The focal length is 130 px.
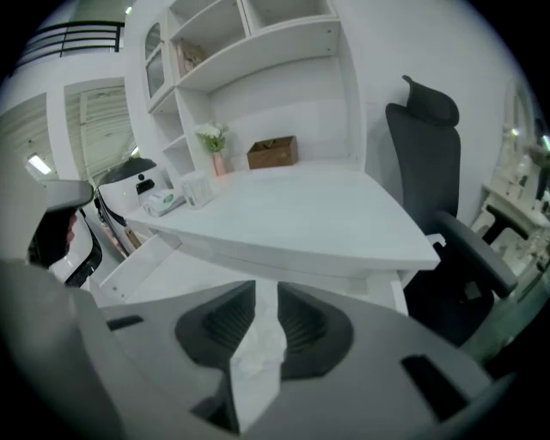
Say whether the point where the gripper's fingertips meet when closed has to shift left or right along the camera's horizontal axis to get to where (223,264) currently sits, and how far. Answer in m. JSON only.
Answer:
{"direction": "left", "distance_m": 0.112}

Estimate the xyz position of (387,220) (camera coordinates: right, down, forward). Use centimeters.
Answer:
(16.2, 0.1, 14.5)

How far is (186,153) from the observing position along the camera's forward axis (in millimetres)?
735

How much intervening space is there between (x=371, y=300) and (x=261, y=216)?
9.27 inches

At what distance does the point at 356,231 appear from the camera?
0.140 m

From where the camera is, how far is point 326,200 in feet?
0.712

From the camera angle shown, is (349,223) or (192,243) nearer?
(349,223)

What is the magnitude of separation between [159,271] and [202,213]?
0.801 feet

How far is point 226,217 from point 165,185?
1.136 metres

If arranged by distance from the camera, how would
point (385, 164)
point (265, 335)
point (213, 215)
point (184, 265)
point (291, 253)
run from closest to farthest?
point (291, 253) → point (265, 335) → point (213, 215) → point (184, 265) → point (385, 164)

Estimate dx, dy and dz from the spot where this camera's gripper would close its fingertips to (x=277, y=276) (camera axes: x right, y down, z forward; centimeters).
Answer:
(2.0, 6.3, 14.8)

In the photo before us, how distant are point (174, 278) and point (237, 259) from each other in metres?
0.177

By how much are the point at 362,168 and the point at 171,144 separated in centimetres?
87.2

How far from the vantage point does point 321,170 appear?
394 mm

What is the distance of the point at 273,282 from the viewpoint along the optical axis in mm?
244

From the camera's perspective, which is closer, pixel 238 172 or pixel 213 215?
pixel 213 215

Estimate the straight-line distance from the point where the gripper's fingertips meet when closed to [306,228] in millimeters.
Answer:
88

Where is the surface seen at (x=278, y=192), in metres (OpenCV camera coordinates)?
(0.017, -0.060, 0.282)

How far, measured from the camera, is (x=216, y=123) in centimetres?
50.0

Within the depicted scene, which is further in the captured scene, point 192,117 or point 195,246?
point 192,117

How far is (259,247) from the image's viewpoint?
0.150 metres

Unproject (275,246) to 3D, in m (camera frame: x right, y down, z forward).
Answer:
(0.005, 0.030, 0.144)

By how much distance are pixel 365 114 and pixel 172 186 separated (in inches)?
55.89

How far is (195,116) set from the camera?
49.0 centimetres

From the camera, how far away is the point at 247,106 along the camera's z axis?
0.534 metres

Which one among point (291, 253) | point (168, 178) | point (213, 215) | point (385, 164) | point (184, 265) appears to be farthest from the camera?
point (168, 178)

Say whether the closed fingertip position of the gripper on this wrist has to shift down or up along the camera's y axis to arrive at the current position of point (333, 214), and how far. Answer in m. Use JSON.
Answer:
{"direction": "up", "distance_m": 0.061}
